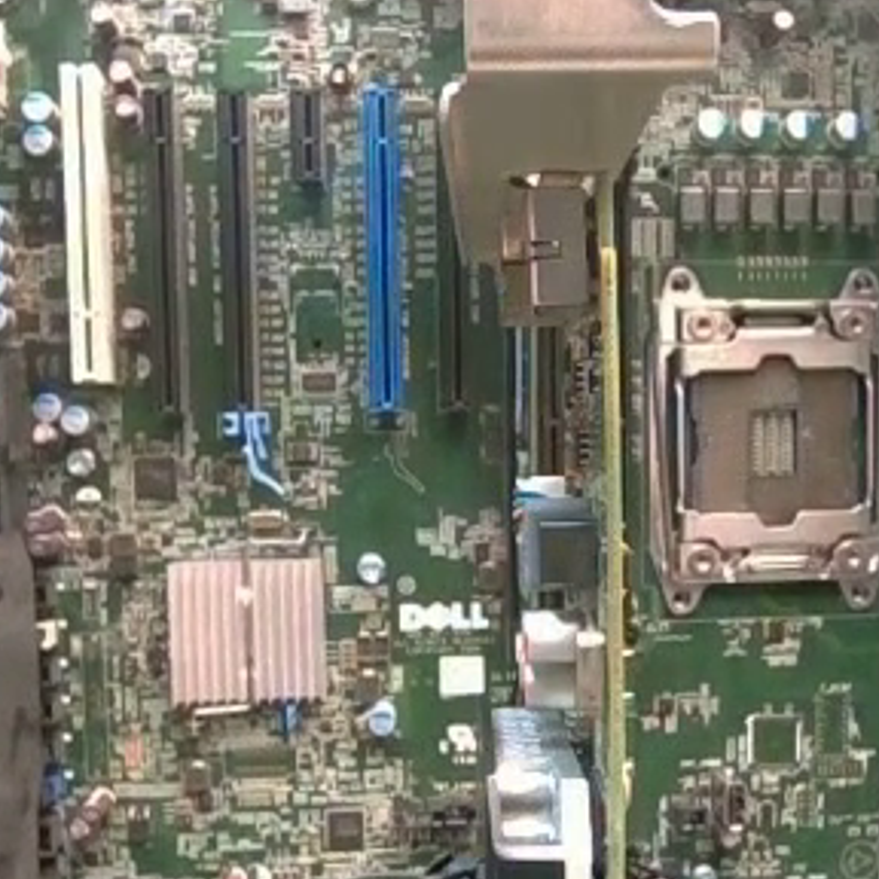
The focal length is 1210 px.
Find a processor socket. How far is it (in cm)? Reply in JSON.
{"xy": [773, 441], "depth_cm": 36.0}
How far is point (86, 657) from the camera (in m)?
0.35
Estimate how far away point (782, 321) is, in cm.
35.7
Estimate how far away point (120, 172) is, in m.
0.34
